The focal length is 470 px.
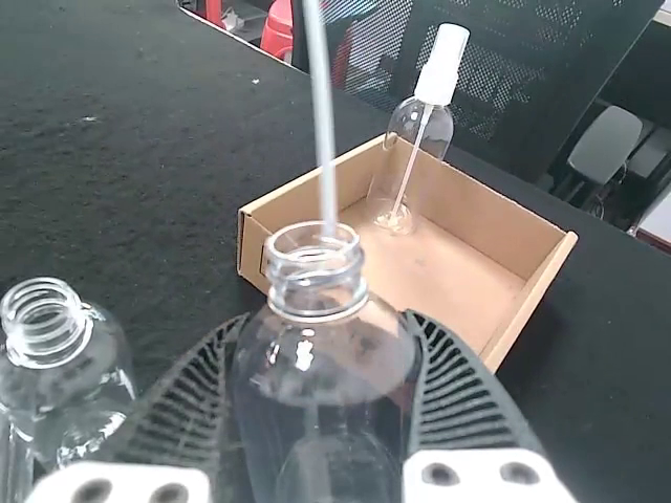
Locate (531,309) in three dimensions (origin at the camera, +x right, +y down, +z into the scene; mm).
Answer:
(106, 33, 251)

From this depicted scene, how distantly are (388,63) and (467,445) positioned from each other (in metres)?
0.671

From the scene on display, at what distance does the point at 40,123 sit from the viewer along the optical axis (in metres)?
0.381

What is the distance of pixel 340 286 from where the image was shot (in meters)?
0.102

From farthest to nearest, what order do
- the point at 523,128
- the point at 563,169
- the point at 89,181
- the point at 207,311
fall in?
the point at 563,169, the point at 523,128, the point at 89,181, the point at 207,311

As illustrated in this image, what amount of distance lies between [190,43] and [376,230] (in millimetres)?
326

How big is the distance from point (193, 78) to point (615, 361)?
43.2 centimetres

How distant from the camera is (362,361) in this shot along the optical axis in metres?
0.102

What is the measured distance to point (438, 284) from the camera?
0.328 meters

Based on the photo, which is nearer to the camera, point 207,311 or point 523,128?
point 207,311

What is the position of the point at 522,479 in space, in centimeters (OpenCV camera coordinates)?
(3.1, 3.8, 7.7)

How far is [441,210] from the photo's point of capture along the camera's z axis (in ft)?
1.180

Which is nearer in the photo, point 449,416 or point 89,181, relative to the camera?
point 449,416

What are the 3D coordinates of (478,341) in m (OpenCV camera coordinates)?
(0.094, 0.060, 0.301)

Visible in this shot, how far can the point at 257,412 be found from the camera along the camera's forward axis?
0.102 metres

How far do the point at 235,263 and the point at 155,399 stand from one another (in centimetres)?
22.1

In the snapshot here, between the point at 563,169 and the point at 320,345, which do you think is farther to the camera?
the point at 563,169

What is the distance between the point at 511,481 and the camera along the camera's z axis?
0.251 ft

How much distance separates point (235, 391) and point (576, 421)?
0.792 ft

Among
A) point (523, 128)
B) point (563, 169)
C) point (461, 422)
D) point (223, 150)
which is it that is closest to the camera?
point (461, 422)

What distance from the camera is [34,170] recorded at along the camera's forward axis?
1.119 ft

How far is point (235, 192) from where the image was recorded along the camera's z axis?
0.362 metres

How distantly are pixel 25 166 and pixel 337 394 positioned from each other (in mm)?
340
